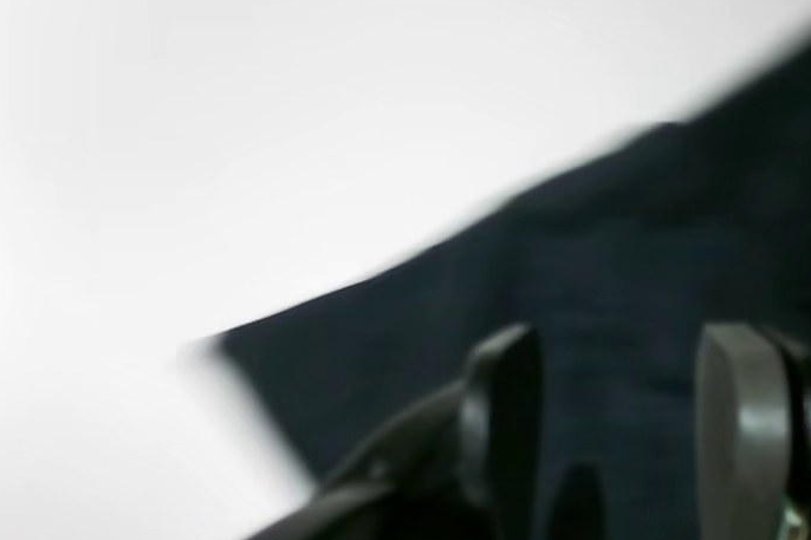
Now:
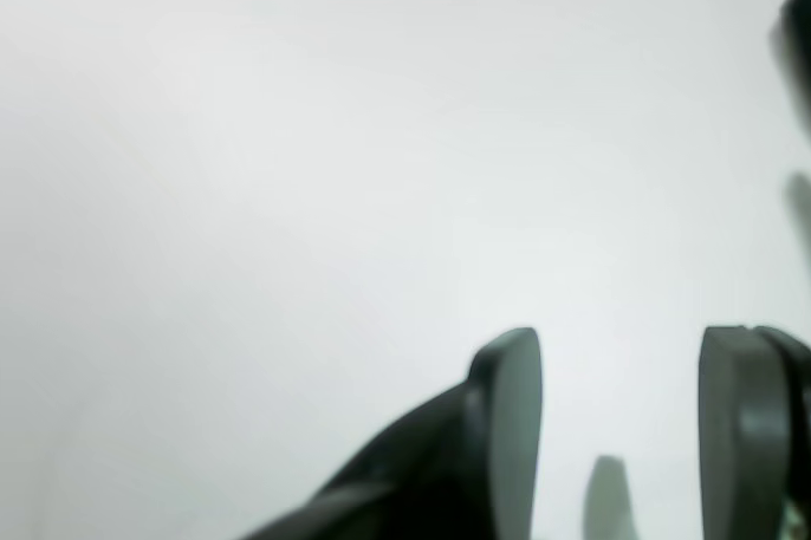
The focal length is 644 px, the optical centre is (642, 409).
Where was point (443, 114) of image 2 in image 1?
[153, 453]
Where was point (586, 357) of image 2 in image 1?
out of view
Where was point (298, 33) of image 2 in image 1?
out of view
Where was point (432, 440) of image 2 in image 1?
on the gripper
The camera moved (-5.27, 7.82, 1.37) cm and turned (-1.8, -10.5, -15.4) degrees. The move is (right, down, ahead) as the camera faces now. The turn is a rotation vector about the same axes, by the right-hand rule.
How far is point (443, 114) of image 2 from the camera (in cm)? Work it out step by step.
Match in image 1: (153, 453)
Lens distortion: small
Without the rotation = (153, 453) rotated by (1.8, 10.5, 15.4) degrees = (324, 327)
Shift in y = 327 − 114 = 213 px
Pixels from centre = 327 − 409 = -82 px
Depth = (focal length × move down − pixels from centre × move ahead) / shift = (644 × 7.82 − (-82) × 1.37) / 213 = (5036.08 − (-112.34)) / 213 = 5148.42 / 213 = 24.2 cm
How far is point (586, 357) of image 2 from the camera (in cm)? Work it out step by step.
Match in image 1: out of view, so can't triangulate
Estimated depth ≈ 24.5 cm
